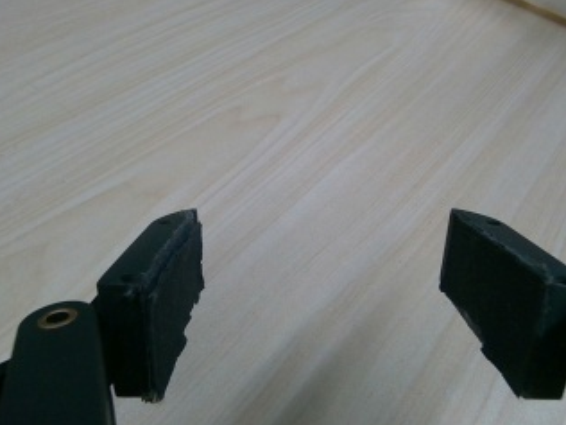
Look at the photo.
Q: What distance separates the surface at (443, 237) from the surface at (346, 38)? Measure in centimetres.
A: 16.9
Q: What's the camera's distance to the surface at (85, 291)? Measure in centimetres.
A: 15.5
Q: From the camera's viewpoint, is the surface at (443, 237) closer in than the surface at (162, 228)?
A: Nope
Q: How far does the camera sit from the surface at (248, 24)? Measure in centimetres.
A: 28.1
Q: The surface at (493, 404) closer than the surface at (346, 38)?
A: Yep
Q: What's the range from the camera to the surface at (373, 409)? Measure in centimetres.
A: 13.2
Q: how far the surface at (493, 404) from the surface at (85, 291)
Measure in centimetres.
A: 15.7
